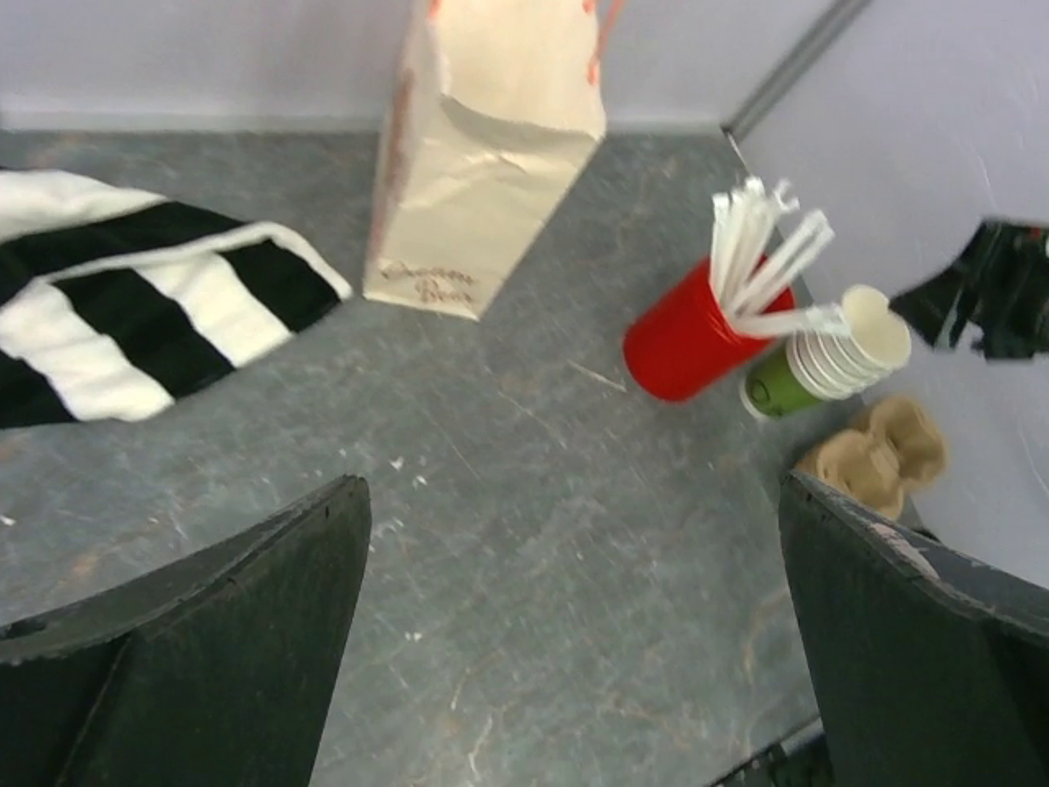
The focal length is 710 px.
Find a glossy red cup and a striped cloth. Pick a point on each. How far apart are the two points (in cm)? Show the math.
Glossy red cup: pixel (682, 345), depth: about 68.9 cm
Striped cloth: pixel (79, 295), depth: about 53.6 cm
Gap in the image plane: about 48.2 cm
Depth gap = 68.9 - 53.6 = 15.3 cm
Straight-line distance = sqrt(gap in the image plane^2 + depth gap^2) = sqrt(48.2^2 + 15.3^2) = 50.6 cm
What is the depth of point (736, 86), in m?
0.953
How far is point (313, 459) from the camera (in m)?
0.580
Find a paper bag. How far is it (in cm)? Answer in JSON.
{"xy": [494, 122], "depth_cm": 46.4}
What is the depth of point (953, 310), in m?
0.512
